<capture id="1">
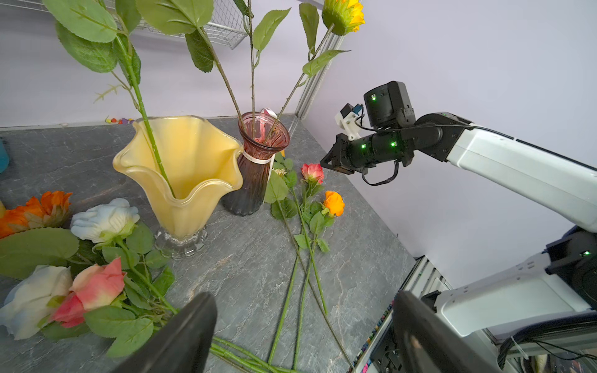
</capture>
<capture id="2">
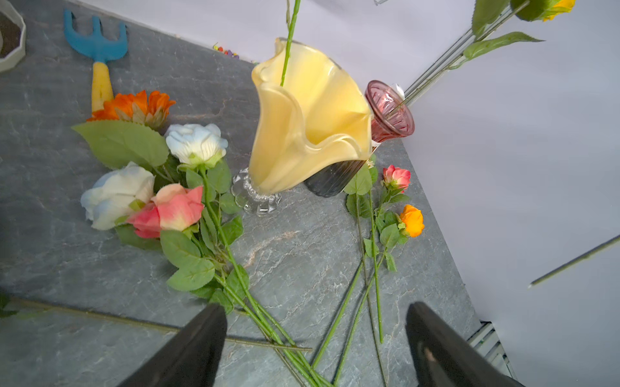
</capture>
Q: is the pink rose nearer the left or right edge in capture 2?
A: left
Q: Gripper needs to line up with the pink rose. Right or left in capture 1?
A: left
